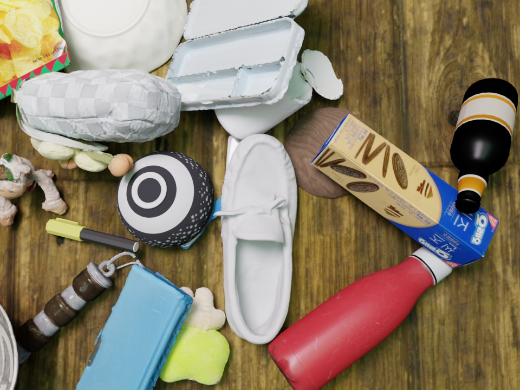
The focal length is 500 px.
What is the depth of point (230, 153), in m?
0.62
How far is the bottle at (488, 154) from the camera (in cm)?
55.5
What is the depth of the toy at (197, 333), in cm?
60.2
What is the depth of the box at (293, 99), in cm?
61.6
